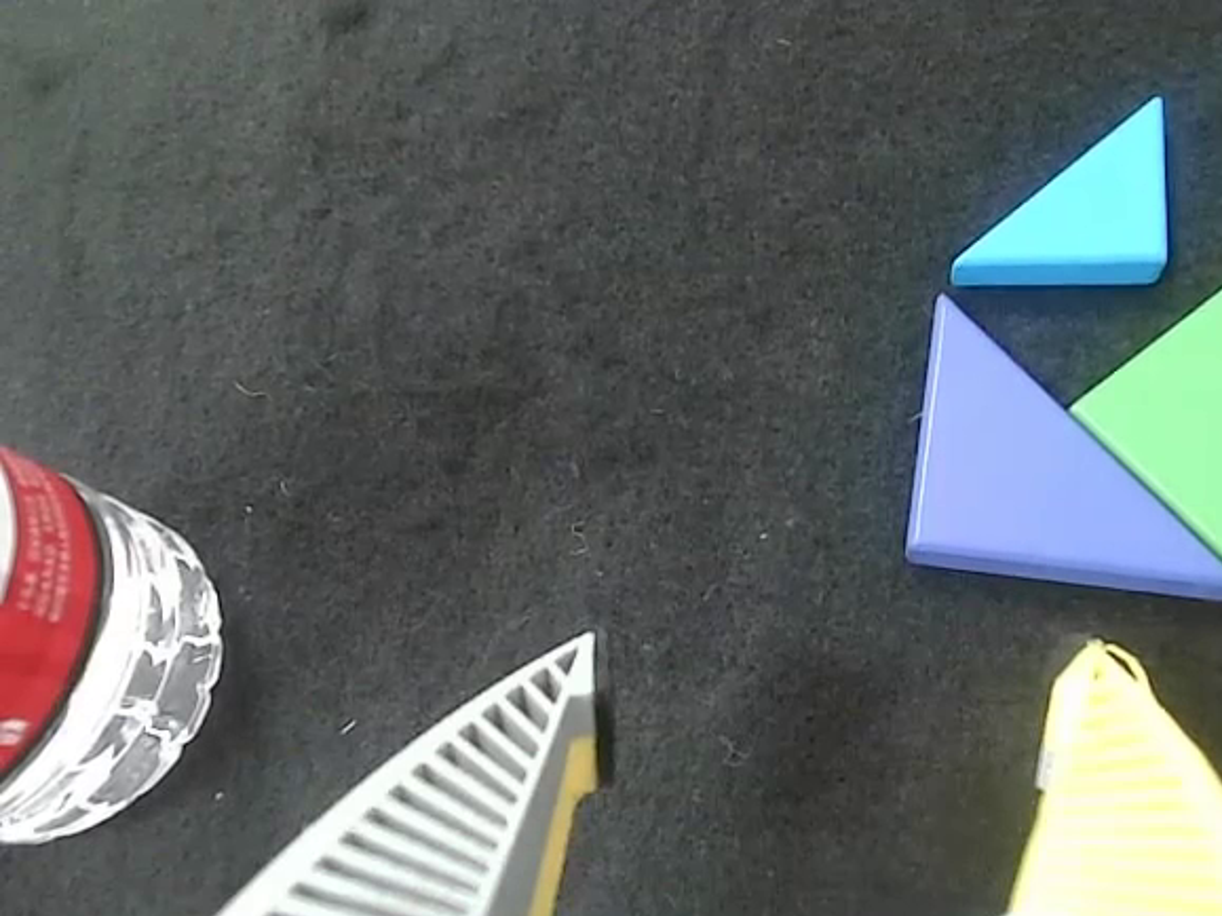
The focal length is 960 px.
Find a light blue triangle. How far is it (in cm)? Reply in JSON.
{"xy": [1087, 212], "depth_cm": 16.2}
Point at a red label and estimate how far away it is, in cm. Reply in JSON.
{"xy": [85, 636], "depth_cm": 14.0}
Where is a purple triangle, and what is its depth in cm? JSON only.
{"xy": [1014, 497], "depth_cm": 14.7}
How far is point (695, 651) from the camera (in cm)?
15.9
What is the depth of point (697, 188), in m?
0.192
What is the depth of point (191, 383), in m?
0.201
